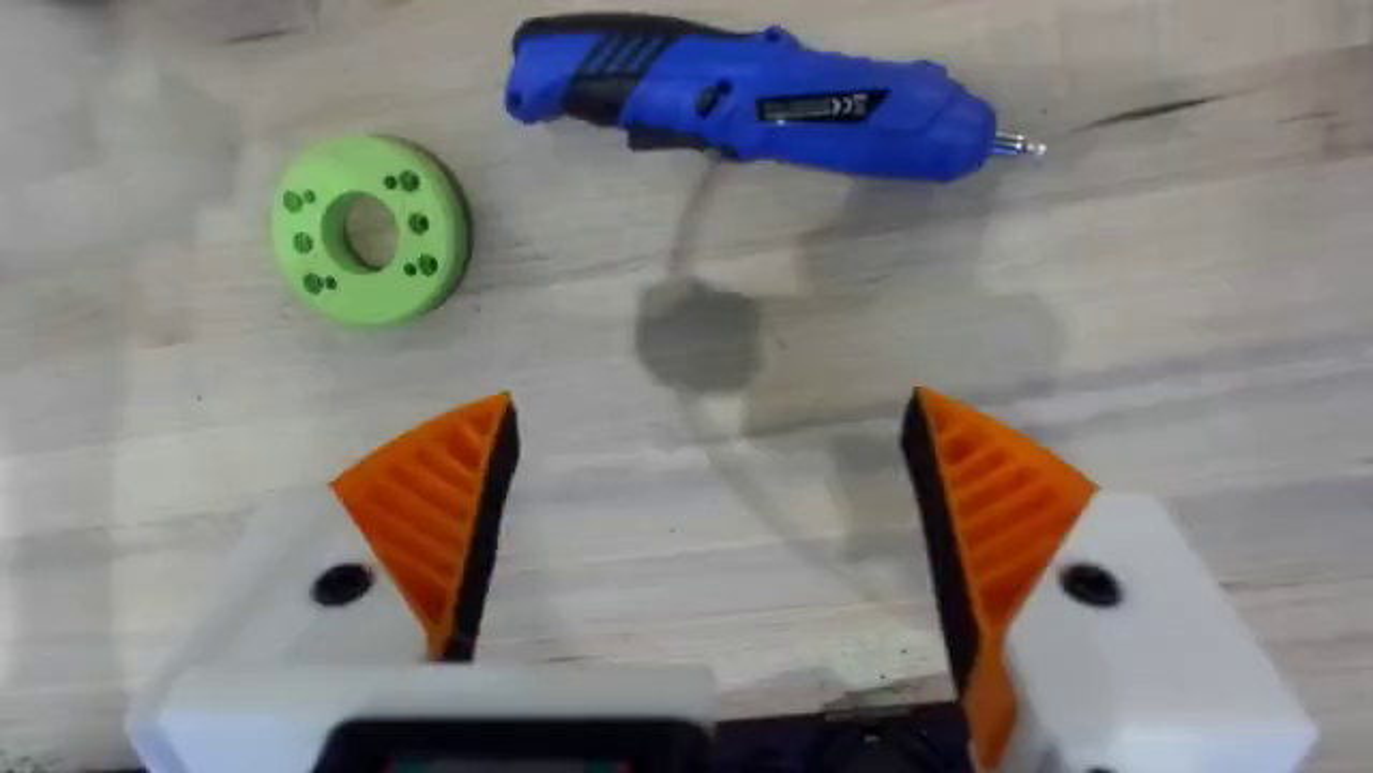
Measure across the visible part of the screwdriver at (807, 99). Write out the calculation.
Real size ≈ 19.7 cm
Opposite edges: (514, 66), (996, 121)
Apparent size = sqrt((996 - 514)^2 + (121 - 66)^2) = 485 px
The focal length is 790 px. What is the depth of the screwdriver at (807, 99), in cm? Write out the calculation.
Distance from the camera = focal length * real size / apparent size = 790 * 19.7 / 485 = 32.1 cm
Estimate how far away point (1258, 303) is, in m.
0.350
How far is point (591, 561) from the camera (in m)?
0.408
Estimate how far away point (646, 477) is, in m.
0.396
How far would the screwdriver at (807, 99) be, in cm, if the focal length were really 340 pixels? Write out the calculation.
Distance from the camera = focal length * real size / apparent size = 340 * 19.7 / 485 = 13.8 cm
